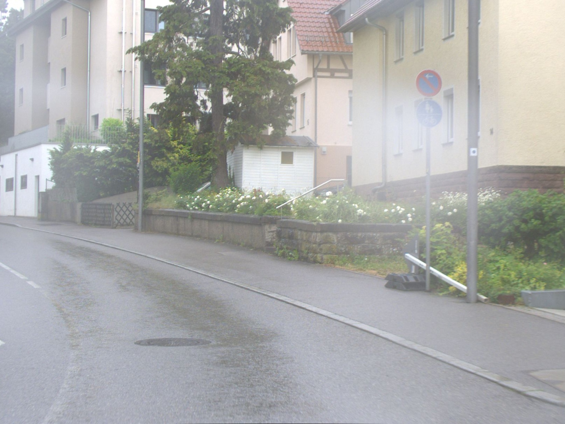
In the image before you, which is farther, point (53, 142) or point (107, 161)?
point (53, 142)

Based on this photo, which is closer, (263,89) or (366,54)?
(263,89)

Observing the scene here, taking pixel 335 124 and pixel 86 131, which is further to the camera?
pixel 86 131

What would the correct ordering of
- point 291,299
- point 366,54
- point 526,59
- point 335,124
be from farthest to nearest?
point 335,124
point 366,54
point 526,59
point 291,299

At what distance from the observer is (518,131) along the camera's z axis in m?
29.7

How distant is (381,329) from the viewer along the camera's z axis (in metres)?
13.7

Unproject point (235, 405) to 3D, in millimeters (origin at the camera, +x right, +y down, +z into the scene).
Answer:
(-344, 1411, 8890)

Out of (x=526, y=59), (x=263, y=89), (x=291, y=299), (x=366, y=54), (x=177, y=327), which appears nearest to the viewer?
(x=177, y=327)

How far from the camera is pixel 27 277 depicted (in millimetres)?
22681

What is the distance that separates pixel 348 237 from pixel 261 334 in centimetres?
1094

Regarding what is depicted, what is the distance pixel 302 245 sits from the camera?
85.9ft

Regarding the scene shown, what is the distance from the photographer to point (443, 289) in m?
18.1

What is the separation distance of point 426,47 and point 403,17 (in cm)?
242

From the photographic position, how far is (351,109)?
48934 millimetres

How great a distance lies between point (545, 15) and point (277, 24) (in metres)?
13.1

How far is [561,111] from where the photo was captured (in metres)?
29.9

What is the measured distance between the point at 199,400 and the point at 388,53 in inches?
1212

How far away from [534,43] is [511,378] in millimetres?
21068

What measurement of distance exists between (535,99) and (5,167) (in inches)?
2014

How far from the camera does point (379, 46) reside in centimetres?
3992

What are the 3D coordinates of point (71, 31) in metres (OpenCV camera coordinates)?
(-11.95, -10.14, 68.54)

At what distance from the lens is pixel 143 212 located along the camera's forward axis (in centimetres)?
5146

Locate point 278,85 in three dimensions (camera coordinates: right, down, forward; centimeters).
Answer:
(-13, -412, 3970)
